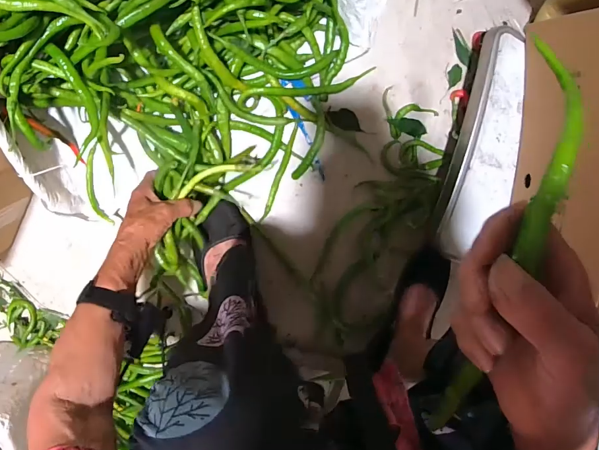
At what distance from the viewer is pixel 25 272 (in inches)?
23.46

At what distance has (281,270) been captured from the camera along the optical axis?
654 mm

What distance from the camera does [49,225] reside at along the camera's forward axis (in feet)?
1.906

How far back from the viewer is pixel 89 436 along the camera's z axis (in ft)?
0.931

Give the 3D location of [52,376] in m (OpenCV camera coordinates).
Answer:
(-0.215, 0.144, 0.302)

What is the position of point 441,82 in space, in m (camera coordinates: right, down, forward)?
(0.233, -0.209, 0.578)

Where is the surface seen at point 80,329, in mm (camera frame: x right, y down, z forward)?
(-210, 105, 348)

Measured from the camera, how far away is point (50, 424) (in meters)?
0.267

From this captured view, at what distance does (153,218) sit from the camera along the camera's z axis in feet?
1.502

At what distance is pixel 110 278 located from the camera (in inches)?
15.72

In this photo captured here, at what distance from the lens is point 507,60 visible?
1.609 feet

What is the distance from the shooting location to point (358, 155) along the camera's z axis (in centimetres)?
59.7
